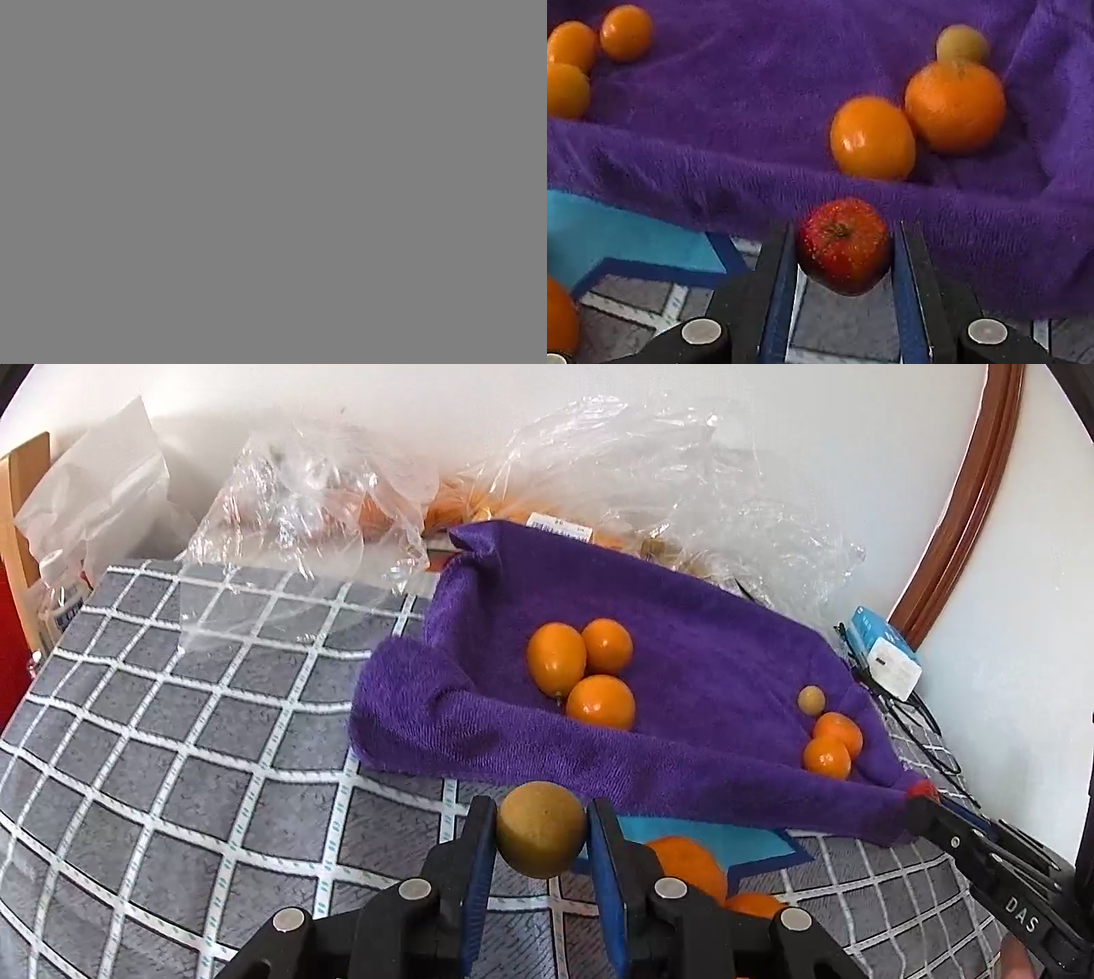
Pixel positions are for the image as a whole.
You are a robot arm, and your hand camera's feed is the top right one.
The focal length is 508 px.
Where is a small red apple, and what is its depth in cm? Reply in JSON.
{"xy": [842, 243], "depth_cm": 11.2}
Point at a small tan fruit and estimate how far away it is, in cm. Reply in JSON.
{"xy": [963, 43], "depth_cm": 23.1}
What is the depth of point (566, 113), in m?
0.225
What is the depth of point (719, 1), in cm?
31.8
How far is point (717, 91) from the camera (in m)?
0.247
